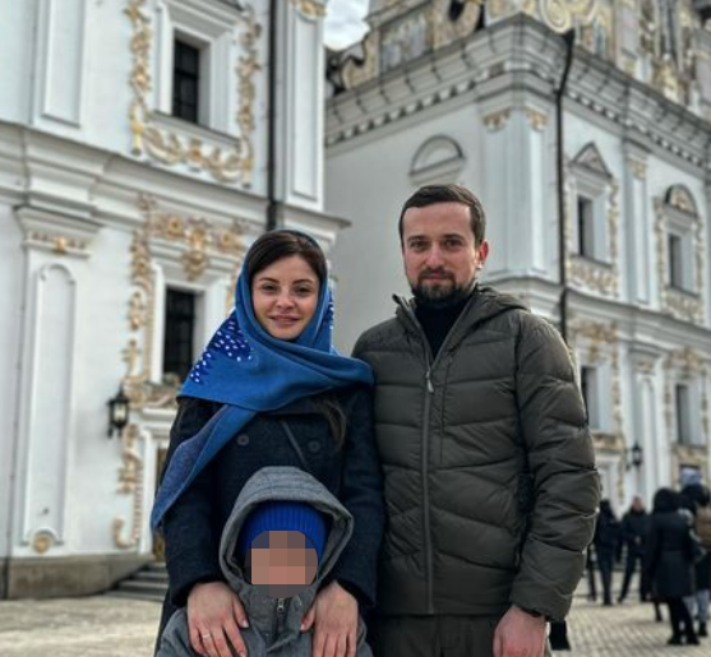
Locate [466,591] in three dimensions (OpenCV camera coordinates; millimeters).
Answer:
(298, 706, 2637)

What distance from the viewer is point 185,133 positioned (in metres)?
15.5

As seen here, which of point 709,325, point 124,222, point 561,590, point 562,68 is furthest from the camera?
point 709,325

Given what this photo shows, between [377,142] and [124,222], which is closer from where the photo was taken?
[124,222]

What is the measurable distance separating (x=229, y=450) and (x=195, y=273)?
13.0 m

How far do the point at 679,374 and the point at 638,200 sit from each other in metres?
4.67

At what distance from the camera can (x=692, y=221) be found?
2660 cm

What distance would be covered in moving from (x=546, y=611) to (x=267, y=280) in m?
1.14

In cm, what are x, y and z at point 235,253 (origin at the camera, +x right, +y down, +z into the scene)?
(-197, -123, 1608)

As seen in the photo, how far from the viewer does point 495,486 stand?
8.72 feet

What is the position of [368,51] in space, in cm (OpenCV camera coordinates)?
(32, -703, 2501)

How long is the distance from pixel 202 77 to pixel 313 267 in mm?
14591

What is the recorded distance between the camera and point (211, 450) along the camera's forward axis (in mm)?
2543

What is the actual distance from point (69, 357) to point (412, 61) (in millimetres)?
12996

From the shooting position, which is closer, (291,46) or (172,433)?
(172,433)

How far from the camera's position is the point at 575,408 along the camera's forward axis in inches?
104

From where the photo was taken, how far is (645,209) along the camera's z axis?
80.5ft

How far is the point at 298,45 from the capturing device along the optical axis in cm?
1735

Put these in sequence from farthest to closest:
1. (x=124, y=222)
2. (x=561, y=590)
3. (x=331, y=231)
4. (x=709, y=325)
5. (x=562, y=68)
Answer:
(x=709, y=325), (x=562, y=68), (x=331, y=231), (x=124, y=222), (x=561, y=590)

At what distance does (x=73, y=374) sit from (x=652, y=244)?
16.3 meters

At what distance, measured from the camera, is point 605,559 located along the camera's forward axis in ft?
46.0

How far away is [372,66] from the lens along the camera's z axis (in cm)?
2476

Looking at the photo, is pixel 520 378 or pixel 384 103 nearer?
pixel 520 378
